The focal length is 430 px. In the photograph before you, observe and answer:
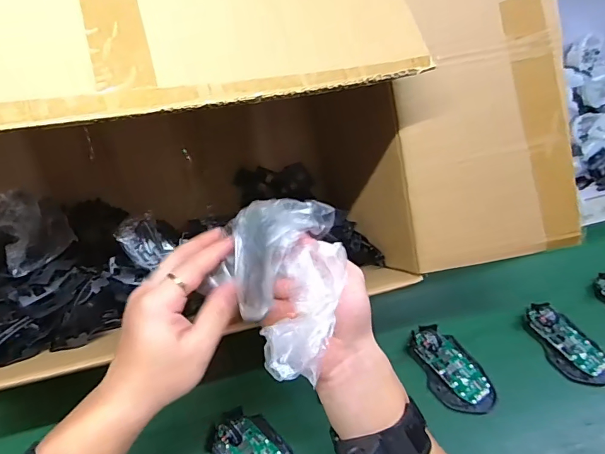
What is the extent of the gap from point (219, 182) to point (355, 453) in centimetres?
40.7

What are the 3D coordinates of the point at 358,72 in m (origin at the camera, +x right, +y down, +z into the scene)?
(0.044, -0.126, 0.365)

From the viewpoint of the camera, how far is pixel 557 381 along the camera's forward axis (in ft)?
1.86

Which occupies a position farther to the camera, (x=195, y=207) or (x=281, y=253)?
(x=195, y=207)

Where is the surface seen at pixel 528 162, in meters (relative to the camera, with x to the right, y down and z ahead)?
(0.225, -0.064, 0.464)

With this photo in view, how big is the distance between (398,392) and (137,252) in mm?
304

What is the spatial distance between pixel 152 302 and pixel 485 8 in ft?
1.38

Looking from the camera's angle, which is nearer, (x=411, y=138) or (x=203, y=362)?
(x=203, y=362)

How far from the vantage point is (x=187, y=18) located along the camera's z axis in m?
0.44

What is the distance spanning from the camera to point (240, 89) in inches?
13.27

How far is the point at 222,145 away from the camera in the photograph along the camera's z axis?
59.6 centimetres

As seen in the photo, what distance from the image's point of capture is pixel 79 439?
0.27 m

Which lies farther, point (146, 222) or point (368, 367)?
point (146, 222)

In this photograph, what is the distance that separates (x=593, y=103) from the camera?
2.960 ft

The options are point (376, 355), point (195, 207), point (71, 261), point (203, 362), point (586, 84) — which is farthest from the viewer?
point (586, 84)

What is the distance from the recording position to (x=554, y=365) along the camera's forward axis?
57.2 cm

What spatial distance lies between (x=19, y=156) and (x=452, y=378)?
60.1cm

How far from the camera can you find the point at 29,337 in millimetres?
384

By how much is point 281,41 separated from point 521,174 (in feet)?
0.92

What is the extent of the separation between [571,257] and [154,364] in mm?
673

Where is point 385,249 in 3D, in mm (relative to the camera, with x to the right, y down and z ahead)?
(95, 28, 523)

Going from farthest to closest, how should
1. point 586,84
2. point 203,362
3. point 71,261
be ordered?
point 586,84 > point 71,261 > point 203,362

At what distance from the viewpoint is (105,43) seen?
31.9cm
